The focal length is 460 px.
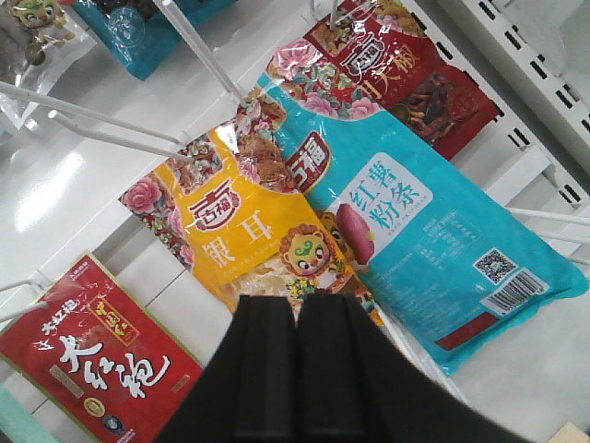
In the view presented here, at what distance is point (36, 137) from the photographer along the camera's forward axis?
0.550m

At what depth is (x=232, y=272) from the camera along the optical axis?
0.498 metres

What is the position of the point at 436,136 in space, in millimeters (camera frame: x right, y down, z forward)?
(157, -78, 503)

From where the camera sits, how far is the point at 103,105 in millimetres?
550

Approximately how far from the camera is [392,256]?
1.534 ft

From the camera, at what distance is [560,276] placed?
429 millimetres

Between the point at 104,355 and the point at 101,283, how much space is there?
0.262ft

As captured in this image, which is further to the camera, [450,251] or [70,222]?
[70,222]

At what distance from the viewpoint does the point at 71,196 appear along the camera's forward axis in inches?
21.68

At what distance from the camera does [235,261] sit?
0.492m

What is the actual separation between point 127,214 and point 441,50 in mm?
428

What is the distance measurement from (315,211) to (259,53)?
0.211 meters

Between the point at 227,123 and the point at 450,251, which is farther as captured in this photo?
the point at 227,123

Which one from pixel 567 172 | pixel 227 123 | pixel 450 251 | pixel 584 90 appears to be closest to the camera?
pixel 450 251

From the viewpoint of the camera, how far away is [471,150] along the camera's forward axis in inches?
22.08

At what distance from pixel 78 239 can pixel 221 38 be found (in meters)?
0.291

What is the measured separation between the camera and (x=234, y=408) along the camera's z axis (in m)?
0.074

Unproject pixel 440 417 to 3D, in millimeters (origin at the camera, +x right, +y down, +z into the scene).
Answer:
(22, 32, 69)

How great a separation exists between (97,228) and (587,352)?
0.619 metres

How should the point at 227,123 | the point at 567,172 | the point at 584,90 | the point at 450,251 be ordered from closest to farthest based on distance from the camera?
the point at 450,251 < the point at 227,123 < the point at 584,90 < the point at 567,172

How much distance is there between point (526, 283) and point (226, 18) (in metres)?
0.441

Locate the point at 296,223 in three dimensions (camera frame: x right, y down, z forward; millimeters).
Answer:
(2, 18, 472)

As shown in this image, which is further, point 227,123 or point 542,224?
point 542,224
